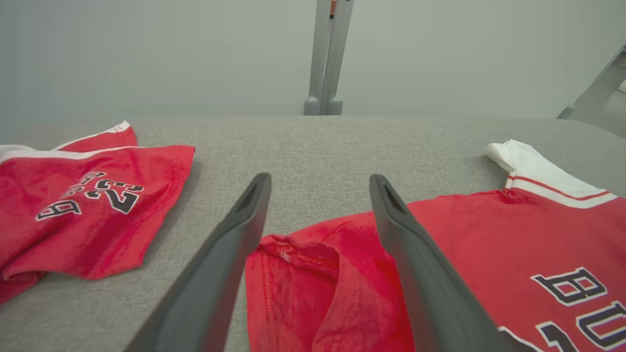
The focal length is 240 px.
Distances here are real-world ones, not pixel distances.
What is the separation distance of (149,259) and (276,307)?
0.327ft

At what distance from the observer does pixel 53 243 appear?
14.2 centimetres

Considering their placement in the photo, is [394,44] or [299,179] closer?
[299,179]

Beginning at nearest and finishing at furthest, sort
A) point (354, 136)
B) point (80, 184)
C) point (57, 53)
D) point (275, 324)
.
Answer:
point (275, 324) < point (80, 184) < point (354, 136) < point (57, 53)

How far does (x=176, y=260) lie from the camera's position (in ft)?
0.562

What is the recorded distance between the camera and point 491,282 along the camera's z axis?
0.180 meters

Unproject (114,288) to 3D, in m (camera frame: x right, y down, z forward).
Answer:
(-0.133, 0.081, 0.155)

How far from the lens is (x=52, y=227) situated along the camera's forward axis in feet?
0.476

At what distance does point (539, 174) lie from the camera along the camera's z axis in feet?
0.809

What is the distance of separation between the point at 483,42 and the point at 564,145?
0.395 m

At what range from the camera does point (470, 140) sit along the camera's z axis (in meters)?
0.333

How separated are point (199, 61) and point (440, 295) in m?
0.609

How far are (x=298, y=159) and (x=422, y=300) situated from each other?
213 mm

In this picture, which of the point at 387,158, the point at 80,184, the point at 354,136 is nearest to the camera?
the point at 80,184

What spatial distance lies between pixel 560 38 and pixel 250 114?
2.960 ft

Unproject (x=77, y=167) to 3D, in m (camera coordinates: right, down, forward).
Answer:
(-0.197, -0.001, 0.192)

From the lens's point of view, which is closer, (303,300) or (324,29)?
(303,300)

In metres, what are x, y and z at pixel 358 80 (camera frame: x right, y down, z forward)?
(0.123, -0.234, 0.632)

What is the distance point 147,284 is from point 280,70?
525 mm

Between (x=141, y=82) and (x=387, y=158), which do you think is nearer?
(x=387, y=158)

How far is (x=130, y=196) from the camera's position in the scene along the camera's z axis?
6.92 inches

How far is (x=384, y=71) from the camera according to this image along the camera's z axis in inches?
24.56

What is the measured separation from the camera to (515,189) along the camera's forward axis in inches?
9.24
